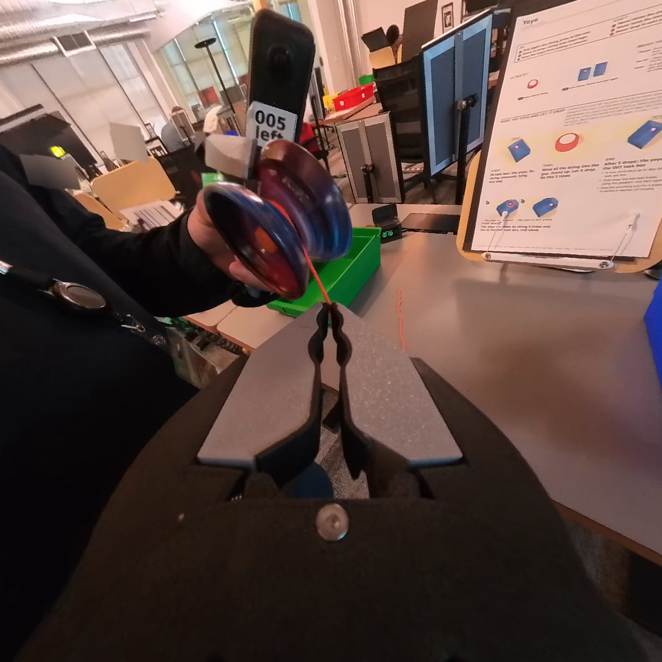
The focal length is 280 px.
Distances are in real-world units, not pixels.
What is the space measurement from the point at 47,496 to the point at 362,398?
17.9cm

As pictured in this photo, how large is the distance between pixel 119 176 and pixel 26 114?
333mm

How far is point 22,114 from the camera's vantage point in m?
1.119

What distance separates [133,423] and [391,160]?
3.766 ft

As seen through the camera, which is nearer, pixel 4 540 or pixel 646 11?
pixel 4 540

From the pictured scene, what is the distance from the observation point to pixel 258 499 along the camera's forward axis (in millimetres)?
54

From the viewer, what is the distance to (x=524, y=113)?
53.6 cm

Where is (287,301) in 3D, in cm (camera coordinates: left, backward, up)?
(12.1, -76.6, 8.0)

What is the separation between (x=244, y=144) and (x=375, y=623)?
153mm

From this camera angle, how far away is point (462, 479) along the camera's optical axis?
6.1 cm

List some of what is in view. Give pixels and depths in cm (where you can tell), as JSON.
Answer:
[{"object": "grey bench", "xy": [501, 340], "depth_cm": 51.7}, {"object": "green tray", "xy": [343, 265]}, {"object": "illustrated instruction sheet", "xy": [573, 143], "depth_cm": 50.5}, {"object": "thin red string", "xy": [316, 277]}]

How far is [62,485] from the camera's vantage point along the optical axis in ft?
0.489

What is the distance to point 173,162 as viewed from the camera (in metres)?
2.503

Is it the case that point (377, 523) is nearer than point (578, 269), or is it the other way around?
point (377, 523)

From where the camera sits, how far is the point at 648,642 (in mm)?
689

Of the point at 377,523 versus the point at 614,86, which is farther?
the point at 614,86

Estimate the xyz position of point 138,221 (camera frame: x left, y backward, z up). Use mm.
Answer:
(1010, -1454, 573)

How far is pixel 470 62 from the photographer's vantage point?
2.520 ft
